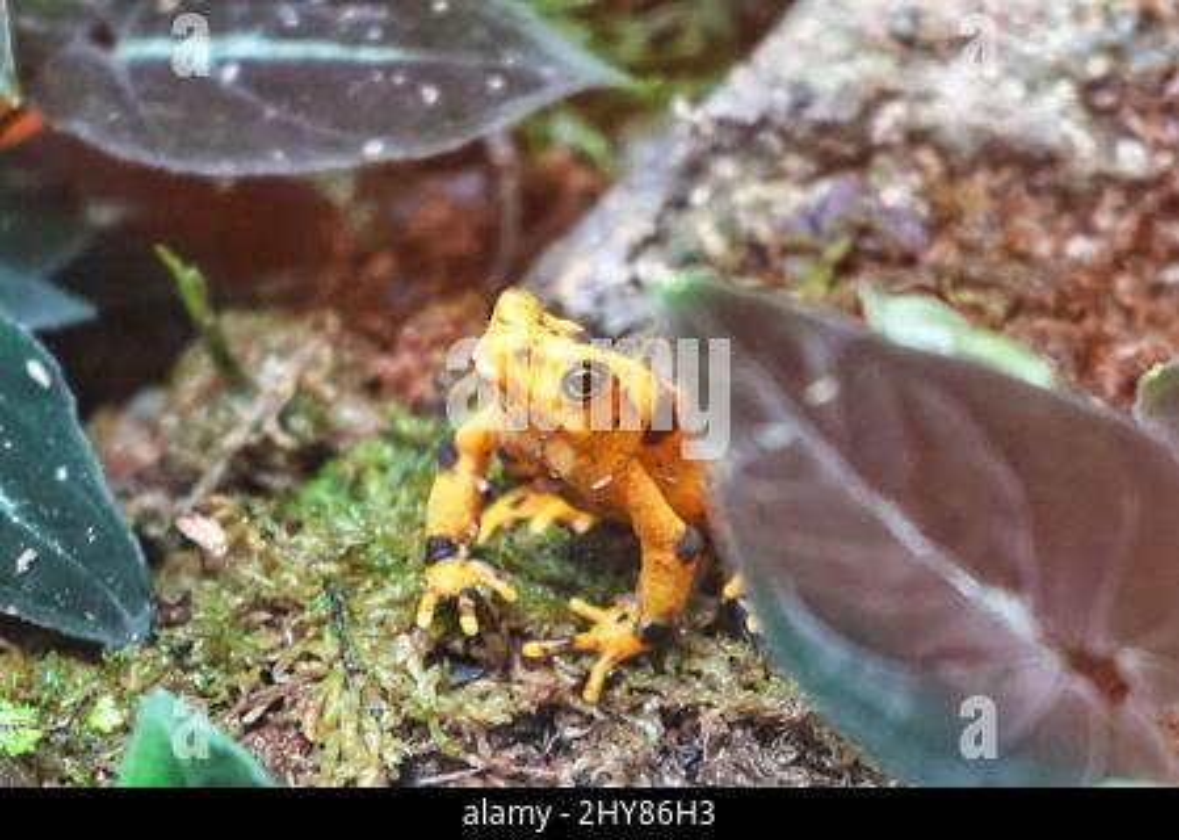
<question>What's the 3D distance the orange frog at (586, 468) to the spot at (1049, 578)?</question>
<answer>4.3 centimetres or so.</answer>
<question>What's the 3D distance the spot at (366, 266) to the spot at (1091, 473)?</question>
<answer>11.6 centimetres or so.</answer>
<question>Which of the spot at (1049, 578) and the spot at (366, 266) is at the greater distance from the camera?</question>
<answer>I think the spot at (366, 266).</answer>
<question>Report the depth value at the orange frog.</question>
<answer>20.3 centimetres, roughly.</answer>
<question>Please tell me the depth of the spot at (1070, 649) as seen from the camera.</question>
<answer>The camera is 18.4 centimetres from the spot at (1070, 649).</answer>
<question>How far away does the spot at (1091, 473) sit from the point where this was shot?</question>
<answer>That's 17.8 centimetres.</answer>
